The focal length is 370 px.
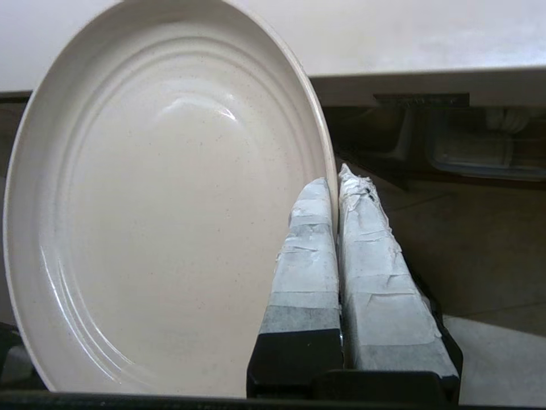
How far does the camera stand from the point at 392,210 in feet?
3.626

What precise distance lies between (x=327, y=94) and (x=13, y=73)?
12.54 inches

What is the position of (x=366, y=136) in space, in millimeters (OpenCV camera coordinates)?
(215, -155, 811)

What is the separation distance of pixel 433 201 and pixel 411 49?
0.953 meters

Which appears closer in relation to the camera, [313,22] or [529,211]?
[313,22]

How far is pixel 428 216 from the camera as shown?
41.33 inches

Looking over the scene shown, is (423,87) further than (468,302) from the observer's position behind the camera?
No

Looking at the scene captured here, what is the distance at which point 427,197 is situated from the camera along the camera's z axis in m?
1.052

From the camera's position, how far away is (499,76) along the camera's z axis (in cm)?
16.8

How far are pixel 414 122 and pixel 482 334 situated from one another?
622mm

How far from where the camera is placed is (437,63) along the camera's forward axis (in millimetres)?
178

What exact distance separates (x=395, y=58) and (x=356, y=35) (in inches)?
1.08

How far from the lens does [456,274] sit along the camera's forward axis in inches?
39.38

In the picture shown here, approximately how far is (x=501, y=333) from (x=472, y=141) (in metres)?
0.562

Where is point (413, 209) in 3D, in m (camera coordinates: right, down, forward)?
(0.432, 0.014, 1.073)

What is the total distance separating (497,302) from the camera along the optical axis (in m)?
0.941

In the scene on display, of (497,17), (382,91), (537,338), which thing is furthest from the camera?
(537,338)

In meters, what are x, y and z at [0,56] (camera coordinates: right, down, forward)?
(-0.268, -0.147, 0.380)

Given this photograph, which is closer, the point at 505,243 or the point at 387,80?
the point at 387,80

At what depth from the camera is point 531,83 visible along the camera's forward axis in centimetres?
16.9

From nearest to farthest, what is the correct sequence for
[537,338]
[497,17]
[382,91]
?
[497,17], [382,91], [537,338]

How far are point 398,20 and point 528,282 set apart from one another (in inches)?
39.11

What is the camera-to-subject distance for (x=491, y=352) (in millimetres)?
945
